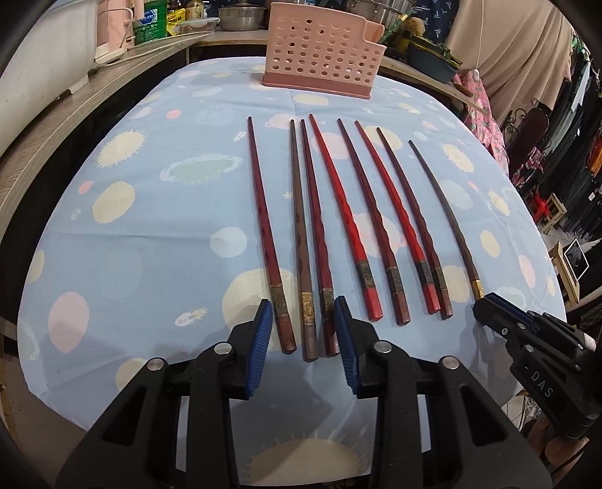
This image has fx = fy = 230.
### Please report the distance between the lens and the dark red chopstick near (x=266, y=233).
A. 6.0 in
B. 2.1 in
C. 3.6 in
A.

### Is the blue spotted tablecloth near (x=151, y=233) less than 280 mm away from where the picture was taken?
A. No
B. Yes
B.

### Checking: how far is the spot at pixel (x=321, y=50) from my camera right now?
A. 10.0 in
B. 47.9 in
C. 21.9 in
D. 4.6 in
A.

